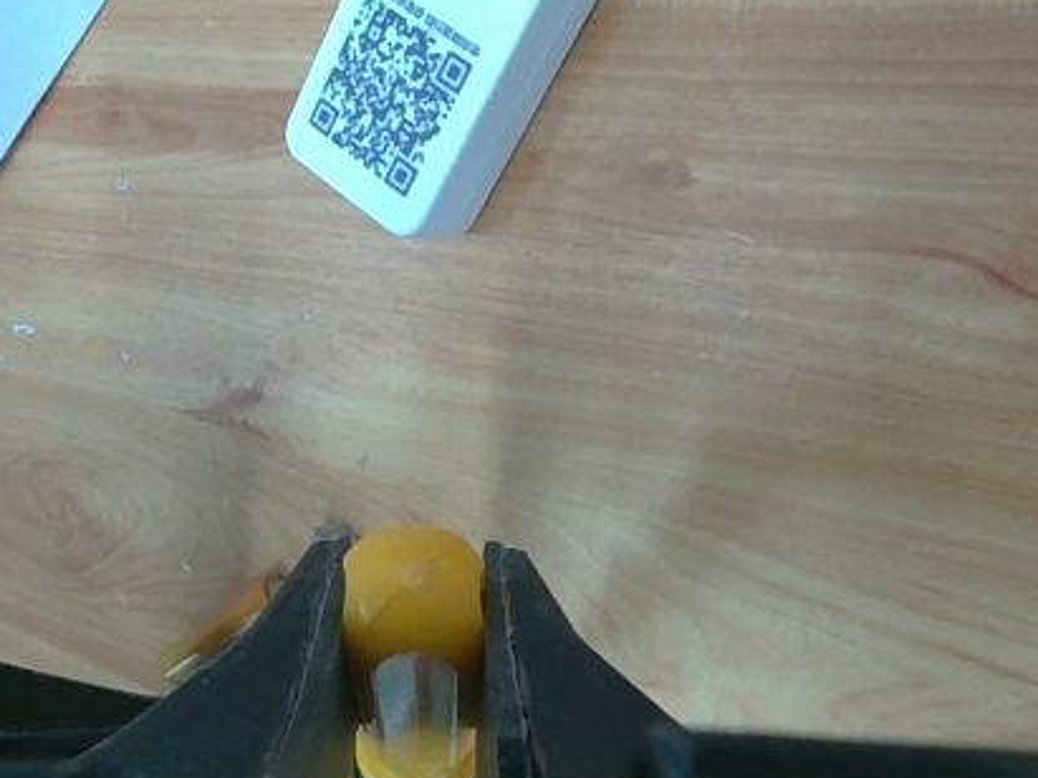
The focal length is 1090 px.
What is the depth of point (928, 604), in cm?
17.2
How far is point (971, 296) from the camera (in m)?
0.161
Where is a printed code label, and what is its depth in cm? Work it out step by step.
Position in the image: (390, 89)
Opposite edges: (355, 156), (428, 15)
Size in the image = √((428 − 355)² + (156 − 15)²) = 159 px
Actual size ≈ 2.7 cm
Depth = focal length × actual size / size in the image = 1090 × 2.7 / 159 = 18.5 cm
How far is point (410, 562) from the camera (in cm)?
12.3
